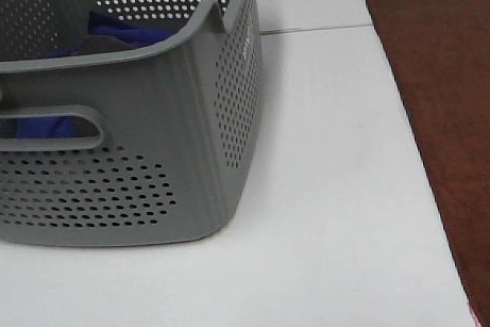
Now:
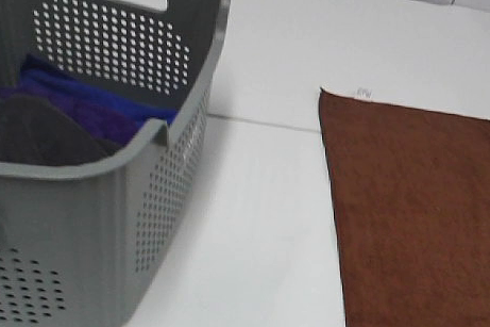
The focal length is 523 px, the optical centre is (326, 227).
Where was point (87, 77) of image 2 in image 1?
[146, 21]
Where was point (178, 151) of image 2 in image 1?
[236, 47]
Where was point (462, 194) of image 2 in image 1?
out of view
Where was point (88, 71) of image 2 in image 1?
[145, 16]
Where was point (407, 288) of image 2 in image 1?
[488, 145]
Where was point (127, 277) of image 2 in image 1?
[219, 167]
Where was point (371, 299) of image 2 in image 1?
[452, 162]
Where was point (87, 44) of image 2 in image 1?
out of view
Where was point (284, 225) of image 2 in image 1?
[353, 114]
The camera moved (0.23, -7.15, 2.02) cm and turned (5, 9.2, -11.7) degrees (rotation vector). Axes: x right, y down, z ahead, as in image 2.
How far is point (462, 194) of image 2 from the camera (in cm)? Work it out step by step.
In image 1: out of view, so can't triangulate
Depth ≈ 67.2 cm
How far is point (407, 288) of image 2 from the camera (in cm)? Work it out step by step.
In image 1: (488, 145)
Lens distortion: small
Corrected for the turn = (488, 145) rotated by (-5, -9.2, 11.7) degrees = (407, 218)
Disparity in y = 218 − 288 = -70 px
Pixels from centre = 218 − 227 = -9 px
Depth = (focal length × move down − pixels from centre × move ahead) / disparity = (523 × (-7.15) − (-9) × 2.02) / (-70) = (-3739.45 − (-18.18)) / (-70) = -3721.27 / (-70) = 53.2 cm
